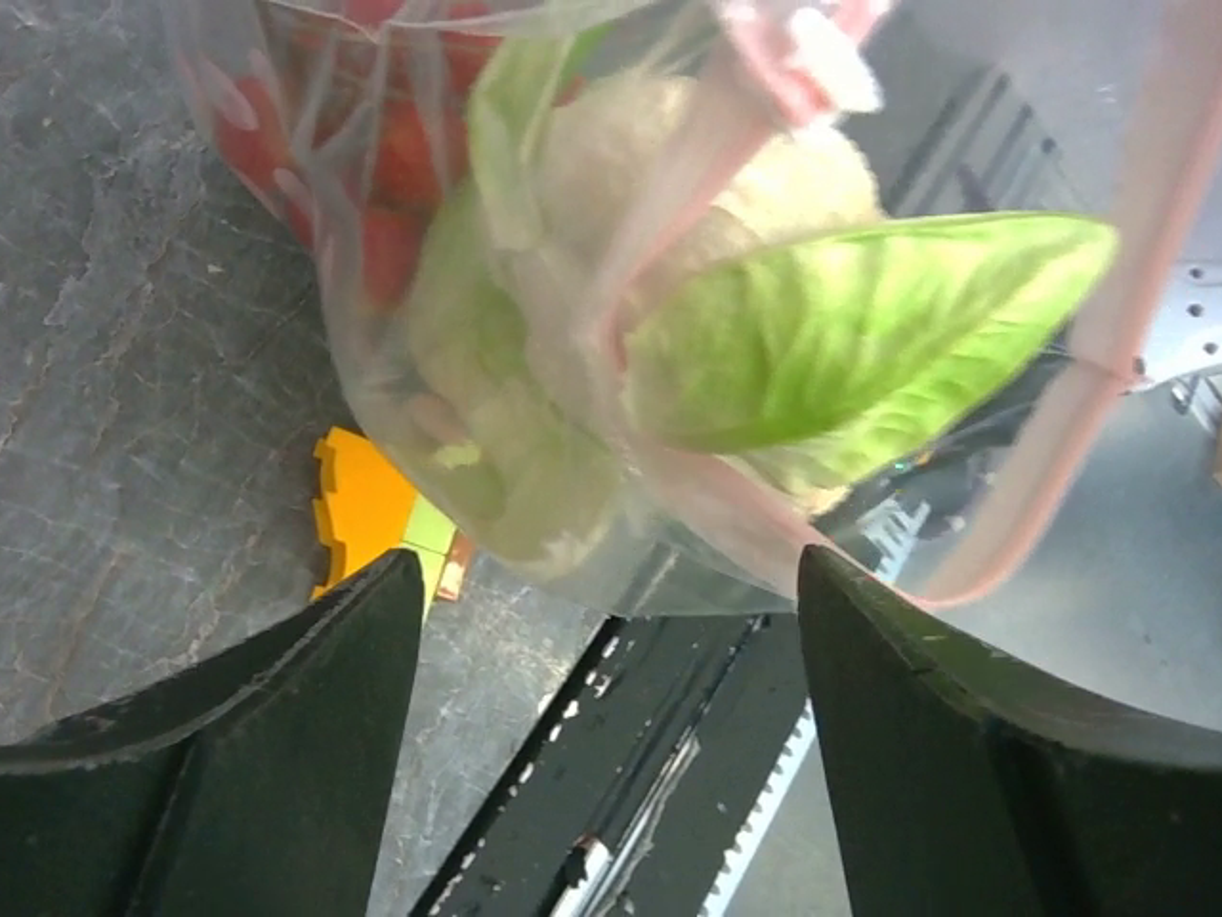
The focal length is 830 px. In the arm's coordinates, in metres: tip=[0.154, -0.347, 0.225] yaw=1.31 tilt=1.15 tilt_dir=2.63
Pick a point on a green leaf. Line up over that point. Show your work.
Green leaf: at (850, 335)
Where the gripper would land: (363, 601)
Gap right in the image ≈ 0.022 m
Gap up in the image ≈ 0.033 m
Image right, in the arm's axes = (cos(yaw), sin(yaw)) = (cos(1.31), sin(1.31)) = (0.258, 0.966)
Image up, in the arm's axes = (-sin(yaw), cos(yaw)) = (-0.966, 0.258)
Move = gap right * image right + gap up * image up = 0.022 * (0.258, 0.966) + 0.033 * (-0.966, 0.258) = (-0.026, 0.030) m
Target = tip + move = (0.154, -0.347) + (-0.026, 0.030) = (0.128, -0.317) m
Distance to move = sqrt((-0.026)^2 + 0.030^2) = 0.040 m
Already lined up (within 0.02 m)? 0.040 >= 0.02, so no
